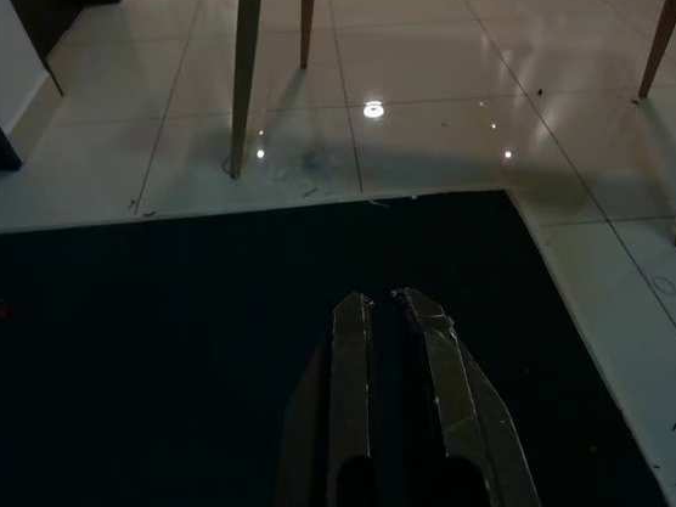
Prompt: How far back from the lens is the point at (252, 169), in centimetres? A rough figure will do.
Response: The camera is 125cm from the point at (252, 169).

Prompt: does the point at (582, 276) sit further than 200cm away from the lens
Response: No

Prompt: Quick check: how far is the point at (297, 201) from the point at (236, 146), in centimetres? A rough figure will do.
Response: It comes to 20cm.

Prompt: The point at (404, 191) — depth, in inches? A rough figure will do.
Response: 47in or so.

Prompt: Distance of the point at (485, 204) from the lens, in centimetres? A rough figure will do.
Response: 116cm from the camera.

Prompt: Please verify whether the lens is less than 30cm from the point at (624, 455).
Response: No

